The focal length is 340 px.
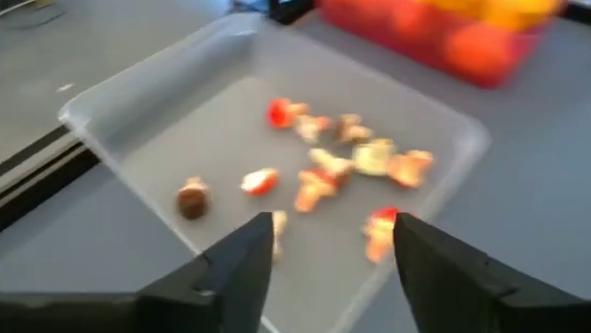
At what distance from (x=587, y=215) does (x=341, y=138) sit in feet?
0.656

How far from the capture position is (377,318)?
0.706 feet

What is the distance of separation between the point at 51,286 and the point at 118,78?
0.536 feet

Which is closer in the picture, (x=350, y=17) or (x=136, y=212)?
(x=136, y=212)

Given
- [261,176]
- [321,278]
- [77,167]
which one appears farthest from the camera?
[77,167]

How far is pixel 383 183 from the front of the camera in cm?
27.5

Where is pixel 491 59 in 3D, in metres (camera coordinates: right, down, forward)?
(0.193, -0.105, 0.324)

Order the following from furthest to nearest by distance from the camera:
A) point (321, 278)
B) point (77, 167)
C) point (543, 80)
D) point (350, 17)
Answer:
point (350, 17)
point (543, 80)
point (77, 167)
point (321, 278)

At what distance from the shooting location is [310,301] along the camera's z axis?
0.223 metres

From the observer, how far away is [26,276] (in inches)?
9.73

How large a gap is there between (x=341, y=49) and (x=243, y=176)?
208mm

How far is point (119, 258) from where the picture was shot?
252 millimetres

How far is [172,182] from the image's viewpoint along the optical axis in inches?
11.32

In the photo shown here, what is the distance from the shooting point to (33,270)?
0.250 m

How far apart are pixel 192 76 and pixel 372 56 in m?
0.201

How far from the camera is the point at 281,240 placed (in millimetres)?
250

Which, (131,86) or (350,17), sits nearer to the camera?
(131,86)

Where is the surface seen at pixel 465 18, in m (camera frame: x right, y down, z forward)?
(0.163, -0.141, 0.316)

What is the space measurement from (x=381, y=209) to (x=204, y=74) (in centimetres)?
21.5

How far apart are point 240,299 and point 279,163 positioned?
227 mm

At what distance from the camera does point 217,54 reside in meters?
0.336

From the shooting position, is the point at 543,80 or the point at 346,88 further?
the point at 543,80

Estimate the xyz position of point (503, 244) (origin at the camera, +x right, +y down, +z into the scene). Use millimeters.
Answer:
(153, 57, 241)
